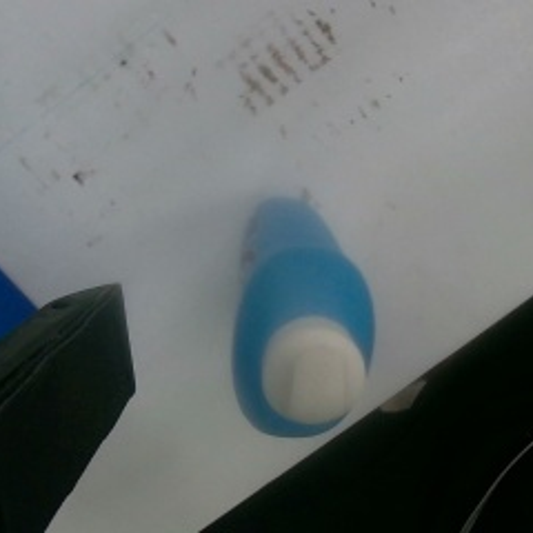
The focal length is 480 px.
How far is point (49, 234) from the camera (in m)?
0.308
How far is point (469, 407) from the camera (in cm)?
50.7
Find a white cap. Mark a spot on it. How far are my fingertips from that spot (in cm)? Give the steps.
Where the fingertips would meet: pixel (356, 298), depth ≈ 11.4 cm
White cap: pixel (303, 323), depth ≈ 15.6 cm
Ahead = object depth - fingertip depth = 15.6 - 11.4 = 4.2 cm
Right of the fingertips ≈ -1.4 cm
Down from the fingertips ≈ 1.1 cm
Straight-line distance = √(ahead² + right² + down²) = √(4.2² + (-1.4)² + 1.1²) = 4.6 cm
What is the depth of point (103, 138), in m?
0.299
